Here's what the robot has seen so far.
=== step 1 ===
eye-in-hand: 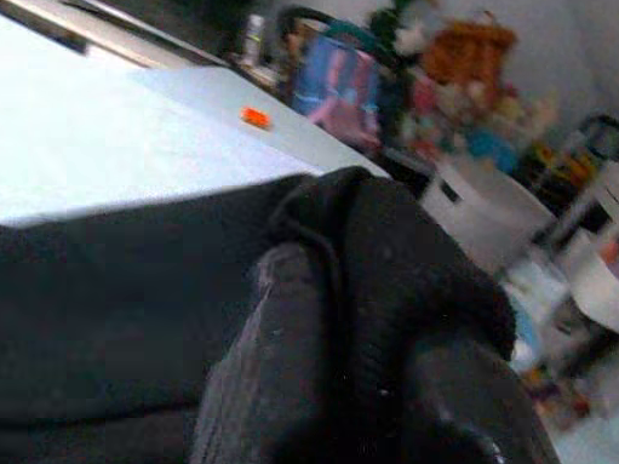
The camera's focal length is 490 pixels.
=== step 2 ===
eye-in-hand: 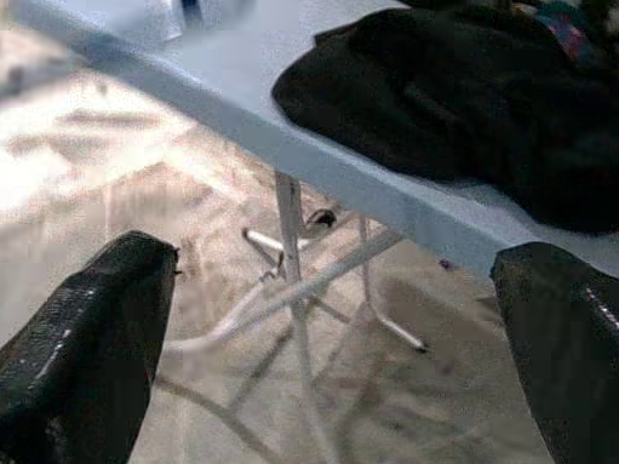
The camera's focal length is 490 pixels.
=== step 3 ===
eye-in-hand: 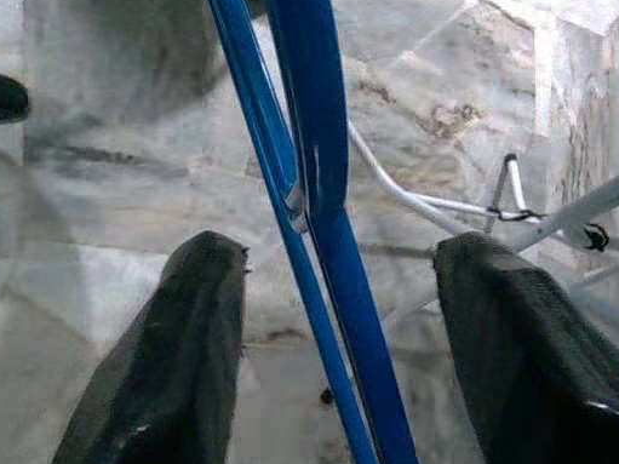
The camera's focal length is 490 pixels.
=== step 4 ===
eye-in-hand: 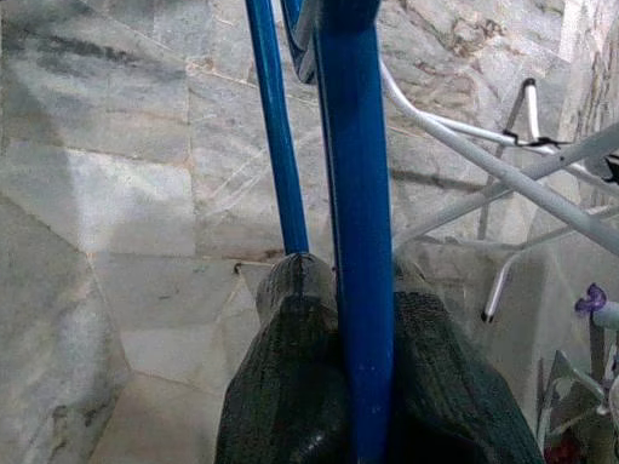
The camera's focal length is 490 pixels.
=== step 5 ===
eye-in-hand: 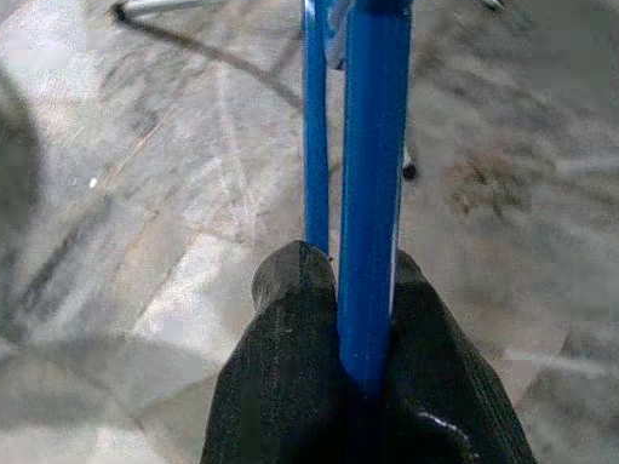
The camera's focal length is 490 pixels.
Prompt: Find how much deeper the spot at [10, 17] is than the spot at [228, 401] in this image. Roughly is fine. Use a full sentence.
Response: Measured from the camera, the spot at [10, 17] sits behind the spot at [228, 401] by 29 inches.

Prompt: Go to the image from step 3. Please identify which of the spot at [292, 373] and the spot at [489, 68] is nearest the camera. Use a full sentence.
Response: Of the spot at [489, 68] and the spot at [292, 373], the one nearer the lens is the spot at [292, 373].

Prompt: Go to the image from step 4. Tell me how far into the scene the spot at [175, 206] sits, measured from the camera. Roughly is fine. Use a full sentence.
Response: Relative to the camera, the spot at [175, 206] sits at a depth of 31 inches.

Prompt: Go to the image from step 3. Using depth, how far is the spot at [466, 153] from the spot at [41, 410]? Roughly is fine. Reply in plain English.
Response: Straight-line distance, the spot at [466, 153] to the spot at [41, 410]: 40 inches.

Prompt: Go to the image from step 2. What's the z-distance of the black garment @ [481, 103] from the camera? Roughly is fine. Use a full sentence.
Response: From the lens, the black garment @ [481, 103] is about 16 inches away.

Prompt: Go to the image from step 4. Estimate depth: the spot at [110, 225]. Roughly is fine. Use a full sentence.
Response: The spot at [110, 225] is at a depth of 30 inches.

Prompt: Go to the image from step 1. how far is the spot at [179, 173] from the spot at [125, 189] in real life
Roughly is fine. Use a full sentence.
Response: Measured point to point, the spot at [125, 189] and the spot at [179, 173] are 3 inches apart.

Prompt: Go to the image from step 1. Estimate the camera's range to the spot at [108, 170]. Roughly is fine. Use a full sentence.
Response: The spot at [108, 170] is at a depth of 19 inches.

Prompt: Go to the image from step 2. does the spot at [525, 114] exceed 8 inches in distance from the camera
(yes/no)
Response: yes

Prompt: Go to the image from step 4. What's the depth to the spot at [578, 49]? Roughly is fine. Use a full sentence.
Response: Relative to the camera, the spot at [578, 49] sits at a depth of 50 inches.

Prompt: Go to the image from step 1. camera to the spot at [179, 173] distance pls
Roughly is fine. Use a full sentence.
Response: The spot at [179, 173] has a depth from the camera of 21 inches.

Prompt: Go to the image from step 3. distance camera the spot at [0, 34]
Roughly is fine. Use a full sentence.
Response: In camera coordinates, the spot at [0, 34] has a depth of 29 inches.

